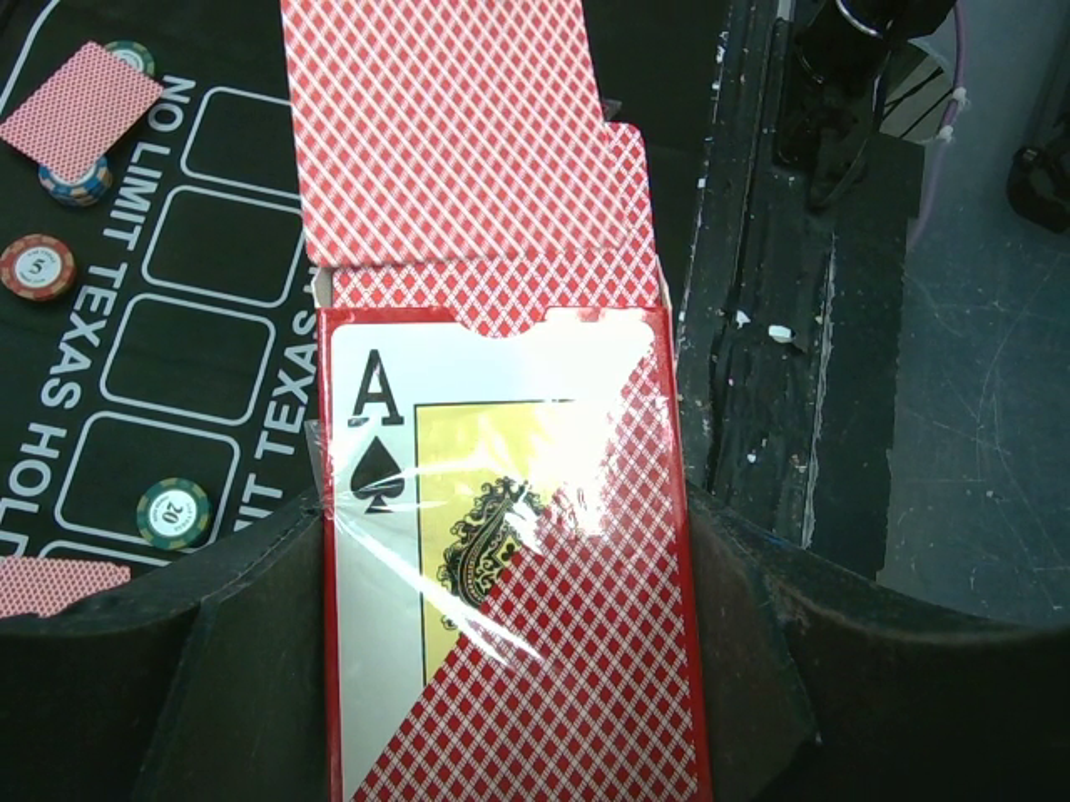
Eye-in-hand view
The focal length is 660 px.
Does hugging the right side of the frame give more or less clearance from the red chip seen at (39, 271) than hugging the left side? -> more
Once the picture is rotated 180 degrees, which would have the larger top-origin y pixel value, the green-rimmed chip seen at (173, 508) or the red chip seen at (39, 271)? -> the red chip
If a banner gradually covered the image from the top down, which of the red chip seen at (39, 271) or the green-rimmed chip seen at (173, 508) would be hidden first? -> the red chip
